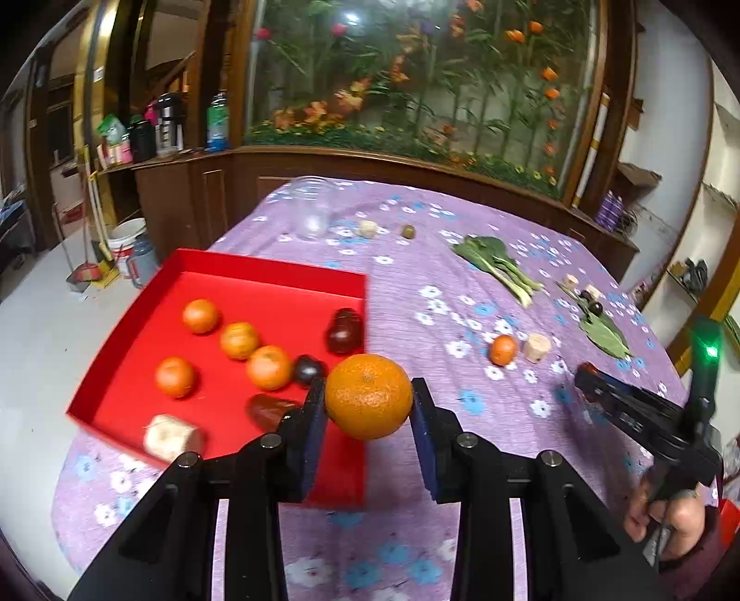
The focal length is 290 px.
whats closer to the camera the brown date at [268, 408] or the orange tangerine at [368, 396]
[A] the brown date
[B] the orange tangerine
B
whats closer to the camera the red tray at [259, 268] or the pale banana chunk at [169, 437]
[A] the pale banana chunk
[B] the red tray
A
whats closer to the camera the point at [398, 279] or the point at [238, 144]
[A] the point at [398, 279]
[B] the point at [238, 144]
A
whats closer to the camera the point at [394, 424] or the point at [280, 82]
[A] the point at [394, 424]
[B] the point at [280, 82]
A
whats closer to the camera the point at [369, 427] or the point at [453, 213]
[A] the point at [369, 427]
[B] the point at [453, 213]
A
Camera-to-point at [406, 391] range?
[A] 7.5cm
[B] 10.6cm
B
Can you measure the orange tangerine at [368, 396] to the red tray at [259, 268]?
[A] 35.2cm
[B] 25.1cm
B
